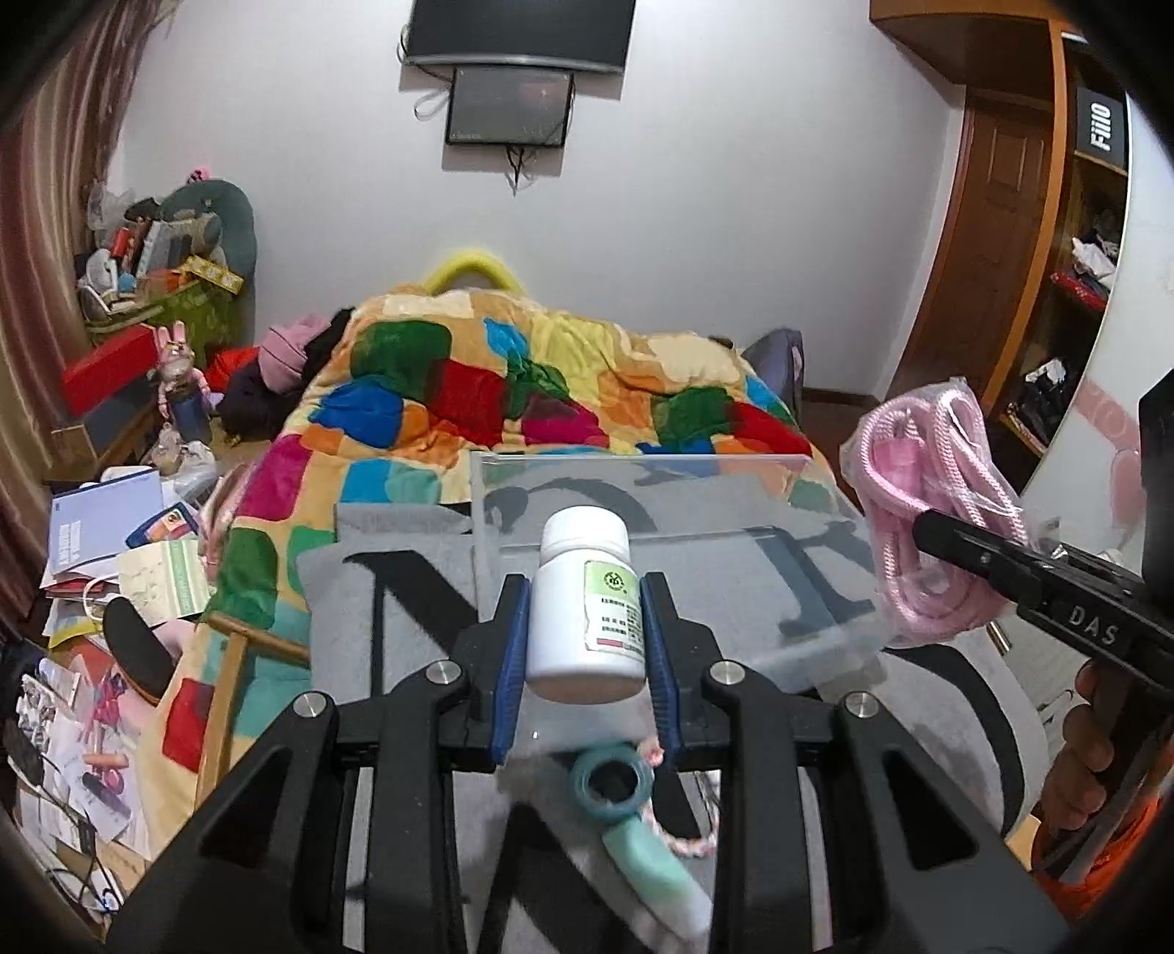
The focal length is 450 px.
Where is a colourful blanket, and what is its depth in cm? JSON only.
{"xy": [425, 382], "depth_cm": 64.0}
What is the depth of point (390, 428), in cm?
58.7
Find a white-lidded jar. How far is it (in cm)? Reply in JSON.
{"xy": [585, 650], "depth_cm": 9.1}
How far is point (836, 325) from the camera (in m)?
1.906
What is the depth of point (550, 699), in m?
0.097
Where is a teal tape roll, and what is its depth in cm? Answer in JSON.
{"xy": [601, 809], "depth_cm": 16.1}
